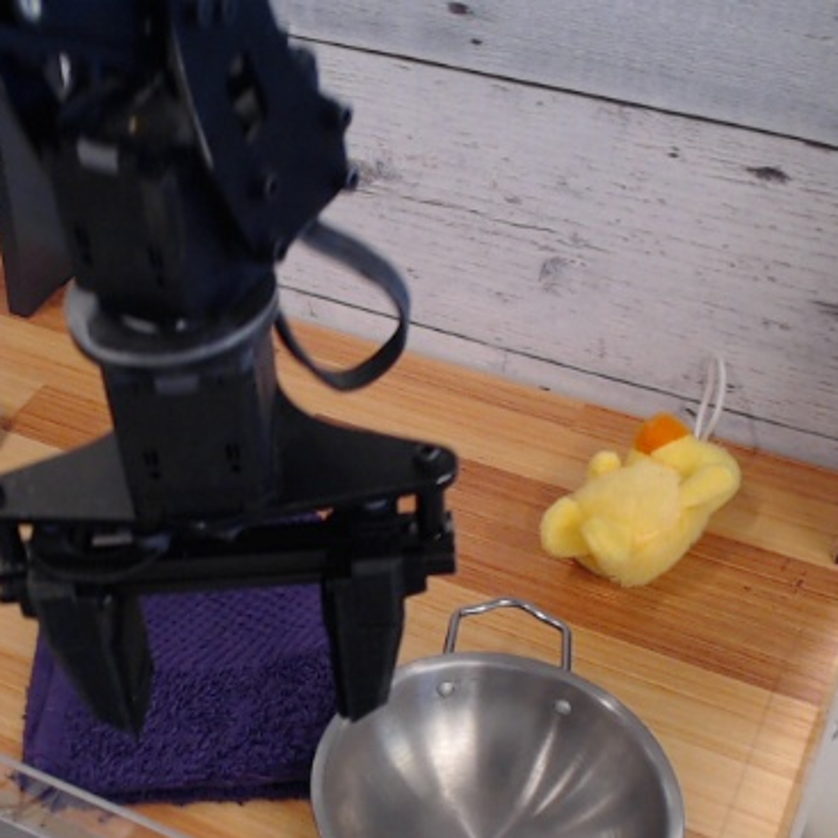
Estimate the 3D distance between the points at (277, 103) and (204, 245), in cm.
2.6
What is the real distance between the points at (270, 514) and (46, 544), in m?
0.050
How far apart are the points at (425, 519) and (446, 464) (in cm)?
1.5
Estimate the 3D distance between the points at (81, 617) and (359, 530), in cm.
6.2
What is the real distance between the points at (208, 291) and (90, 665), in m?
0.100
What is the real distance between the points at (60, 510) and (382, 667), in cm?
7.9
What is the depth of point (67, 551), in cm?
29.5
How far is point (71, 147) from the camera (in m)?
0.232
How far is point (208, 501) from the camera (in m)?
0.277
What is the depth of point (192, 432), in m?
0.266
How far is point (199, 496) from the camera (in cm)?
27.7
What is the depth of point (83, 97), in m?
0.250
